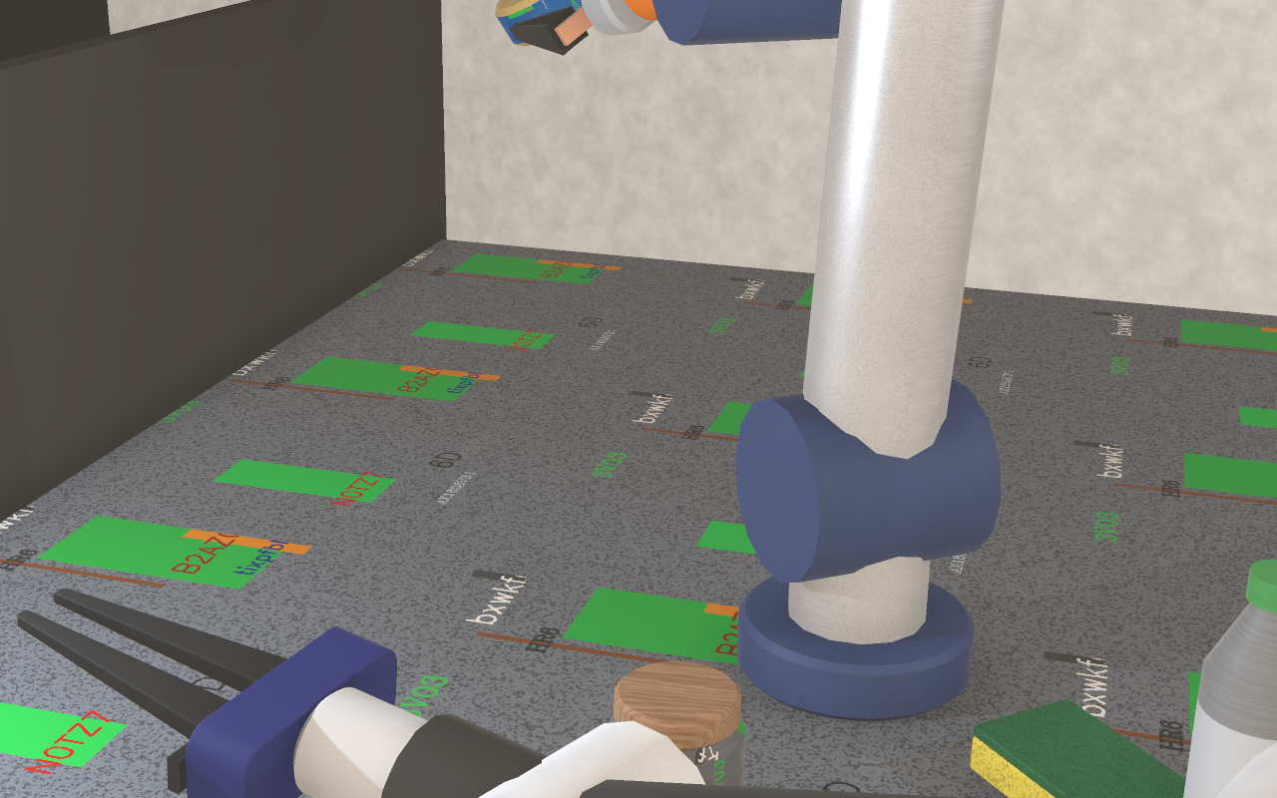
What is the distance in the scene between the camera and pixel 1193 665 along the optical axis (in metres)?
1.034

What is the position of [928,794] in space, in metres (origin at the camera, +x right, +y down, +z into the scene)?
(0.150, 0.205, 0.900)

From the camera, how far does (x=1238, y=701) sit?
767mm

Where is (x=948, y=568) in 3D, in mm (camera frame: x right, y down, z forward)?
(206, 113, 1155)

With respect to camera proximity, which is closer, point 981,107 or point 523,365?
point 981,107

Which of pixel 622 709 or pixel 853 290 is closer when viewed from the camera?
pixel 622 709

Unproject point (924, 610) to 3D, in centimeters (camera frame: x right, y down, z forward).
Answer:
(16.5, 12.2, 100.1)

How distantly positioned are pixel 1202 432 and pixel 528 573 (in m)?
0.596

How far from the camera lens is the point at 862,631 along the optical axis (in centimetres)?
97.6

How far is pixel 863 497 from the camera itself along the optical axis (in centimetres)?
92.9

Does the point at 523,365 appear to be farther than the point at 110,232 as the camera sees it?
Yes

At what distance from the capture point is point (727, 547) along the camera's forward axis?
1181 mm

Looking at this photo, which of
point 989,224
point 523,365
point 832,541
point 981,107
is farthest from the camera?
point 989,224

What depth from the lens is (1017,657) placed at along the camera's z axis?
1040mm

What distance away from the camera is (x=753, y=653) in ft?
3.255

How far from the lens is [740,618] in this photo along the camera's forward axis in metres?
1.013

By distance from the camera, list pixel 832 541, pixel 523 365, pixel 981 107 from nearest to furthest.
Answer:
pixel 981 107, pixel 832 541, pixel 523 365

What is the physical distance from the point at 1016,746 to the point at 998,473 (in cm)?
15.3

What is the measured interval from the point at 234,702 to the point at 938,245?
0.429 metres

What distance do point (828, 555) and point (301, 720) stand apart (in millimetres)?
361

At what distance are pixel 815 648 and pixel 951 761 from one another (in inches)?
3.83

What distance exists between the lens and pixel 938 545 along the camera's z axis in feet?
3.170

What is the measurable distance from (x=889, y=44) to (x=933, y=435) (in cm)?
22.0
